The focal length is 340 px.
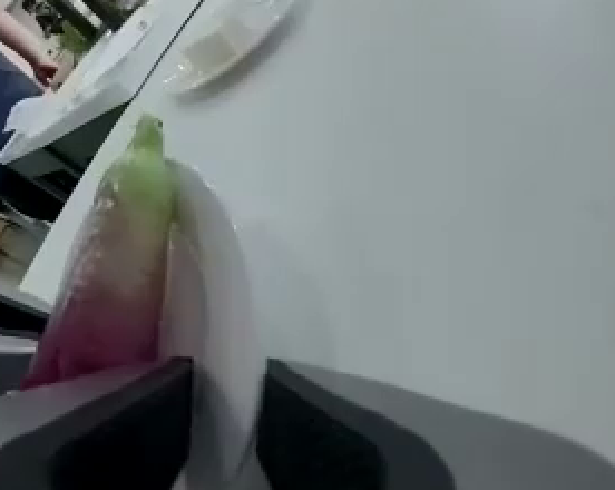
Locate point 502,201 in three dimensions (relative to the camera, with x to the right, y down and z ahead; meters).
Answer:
(0.065, -0.013, 0.109)

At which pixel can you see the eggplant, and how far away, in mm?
[105,275], 97 mm

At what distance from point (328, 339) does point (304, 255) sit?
0.036m

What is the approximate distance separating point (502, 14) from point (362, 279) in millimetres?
146

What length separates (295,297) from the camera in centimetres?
13.1

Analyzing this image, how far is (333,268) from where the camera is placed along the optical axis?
0.129 m

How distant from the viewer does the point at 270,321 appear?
13.1 centimetres

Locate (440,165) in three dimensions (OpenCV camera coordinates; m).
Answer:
(0.051, -0.028, 0.125)

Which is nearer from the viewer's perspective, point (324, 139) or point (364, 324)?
point (364, 324)

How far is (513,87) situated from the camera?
0.122 metres

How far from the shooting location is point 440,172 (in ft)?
0.407

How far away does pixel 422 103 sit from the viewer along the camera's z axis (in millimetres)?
141

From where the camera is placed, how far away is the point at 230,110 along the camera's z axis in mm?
219

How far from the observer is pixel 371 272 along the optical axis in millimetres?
121

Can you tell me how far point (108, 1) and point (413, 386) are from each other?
37.36 inches

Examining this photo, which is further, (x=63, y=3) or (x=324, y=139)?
(x=63, y=3)

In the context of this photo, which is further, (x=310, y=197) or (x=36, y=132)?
(x=36, y=132)

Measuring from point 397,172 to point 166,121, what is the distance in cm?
22.4
